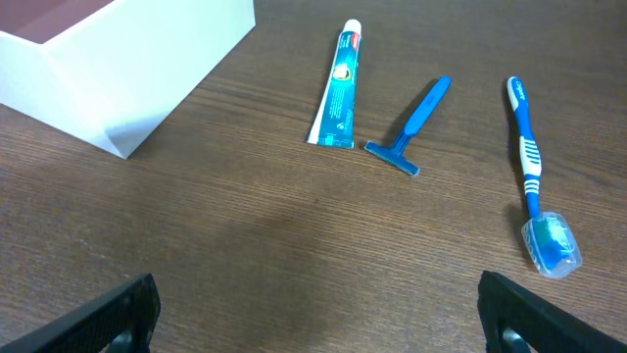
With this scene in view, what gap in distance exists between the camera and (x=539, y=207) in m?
0.219

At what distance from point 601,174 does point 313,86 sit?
0.784ft

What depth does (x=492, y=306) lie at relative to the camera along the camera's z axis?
0.286 ft

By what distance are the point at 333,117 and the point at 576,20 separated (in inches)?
13.49

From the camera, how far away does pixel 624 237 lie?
21.5 centimetres

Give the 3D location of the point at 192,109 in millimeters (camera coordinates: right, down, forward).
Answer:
(-96, -54, 259)

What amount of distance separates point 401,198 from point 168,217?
0.517ft

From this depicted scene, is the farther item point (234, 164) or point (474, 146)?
point (474, 146)

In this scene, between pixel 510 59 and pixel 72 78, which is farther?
pixel 510 59

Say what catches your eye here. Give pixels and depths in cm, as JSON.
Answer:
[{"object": "toothpaste tube", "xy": [334, 83], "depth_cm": 26.0}]

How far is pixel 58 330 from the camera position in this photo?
0.062 m

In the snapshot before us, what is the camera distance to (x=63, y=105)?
0.194 meters

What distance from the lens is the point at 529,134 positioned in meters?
0.247

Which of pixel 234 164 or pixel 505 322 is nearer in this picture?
pixel 505 322

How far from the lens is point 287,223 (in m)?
0.209

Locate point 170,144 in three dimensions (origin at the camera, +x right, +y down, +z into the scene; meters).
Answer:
(-0.105, -0.023, 0.238)

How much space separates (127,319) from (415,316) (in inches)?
6.03

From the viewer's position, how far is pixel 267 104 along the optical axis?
26.6 centimetres
